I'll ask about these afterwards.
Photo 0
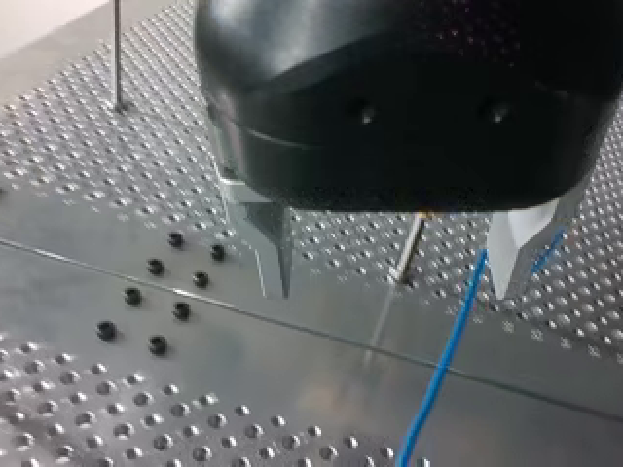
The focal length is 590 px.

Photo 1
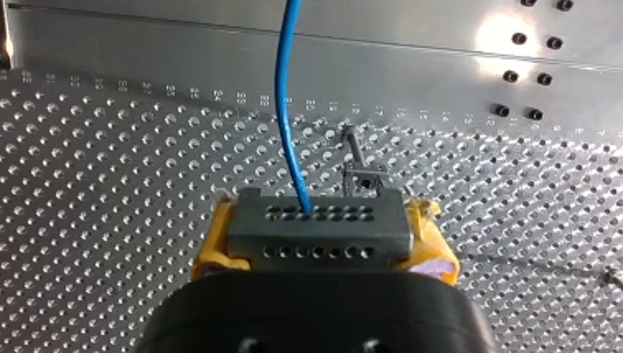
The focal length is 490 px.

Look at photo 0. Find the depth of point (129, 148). 499 mm
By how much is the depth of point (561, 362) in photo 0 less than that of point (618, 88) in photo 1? 59 mm
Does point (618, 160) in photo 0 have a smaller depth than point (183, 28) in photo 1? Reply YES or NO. NO
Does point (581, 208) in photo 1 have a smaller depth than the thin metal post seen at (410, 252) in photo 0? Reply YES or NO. NO
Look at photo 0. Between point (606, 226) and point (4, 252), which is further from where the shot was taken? point (606, 226)
